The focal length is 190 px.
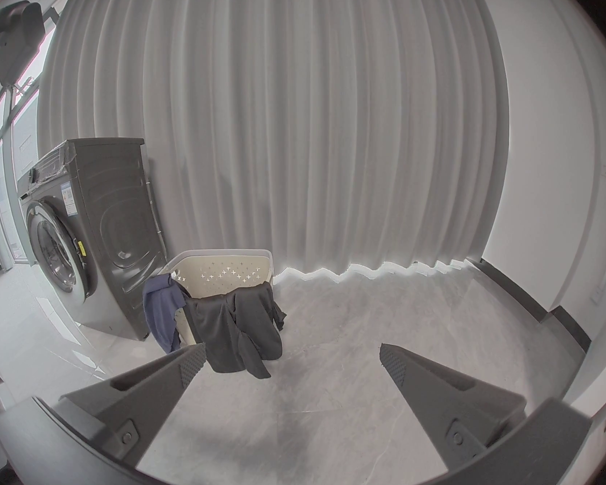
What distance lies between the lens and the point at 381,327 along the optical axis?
0.768 meters

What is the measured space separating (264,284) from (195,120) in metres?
0.851

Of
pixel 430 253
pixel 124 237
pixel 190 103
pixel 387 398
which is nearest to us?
pixel 387 398

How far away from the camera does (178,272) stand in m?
0.606

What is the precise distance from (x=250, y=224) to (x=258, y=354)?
675 millimetres

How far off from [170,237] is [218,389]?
2.761 feet

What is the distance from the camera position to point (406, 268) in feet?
3.912

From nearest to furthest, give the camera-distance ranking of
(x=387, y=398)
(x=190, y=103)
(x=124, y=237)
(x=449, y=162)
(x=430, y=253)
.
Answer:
(x=387, y=398)
(x=124, y=237)
(x=190, y=103)
(x=449, y=162)
(x=430, y=253)

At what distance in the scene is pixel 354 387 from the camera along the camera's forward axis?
52.5cm

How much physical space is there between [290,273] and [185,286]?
63.3 cm

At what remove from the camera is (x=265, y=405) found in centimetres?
45.9

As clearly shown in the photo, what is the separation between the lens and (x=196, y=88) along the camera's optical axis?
673 mm

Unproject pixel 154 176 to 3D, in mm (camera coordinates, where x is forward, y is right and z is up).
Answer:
(780, -759, 354)

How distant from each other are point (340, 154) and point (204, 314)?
889 mm

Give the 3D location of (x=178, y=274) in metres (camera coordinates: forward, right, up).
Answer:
(0.604, -0.458, -0.117)

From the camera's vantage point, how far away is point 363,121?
0.801m

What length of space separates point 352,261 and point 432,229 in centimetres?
56.7

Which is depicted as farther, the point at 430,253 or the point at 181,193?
the point at 430,253

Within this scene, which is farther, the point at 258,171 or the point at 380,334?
the point at 258,171

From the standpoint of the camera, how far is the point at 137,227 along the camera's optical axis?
24.73 inches

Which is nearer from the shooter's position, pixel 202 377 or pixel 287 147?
pixel 202 377

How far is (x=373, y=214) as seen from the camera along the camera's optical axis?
1038 mm

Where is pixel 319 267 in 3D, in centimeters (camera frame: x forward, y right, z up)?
(115.0, 10.1, -15.3)
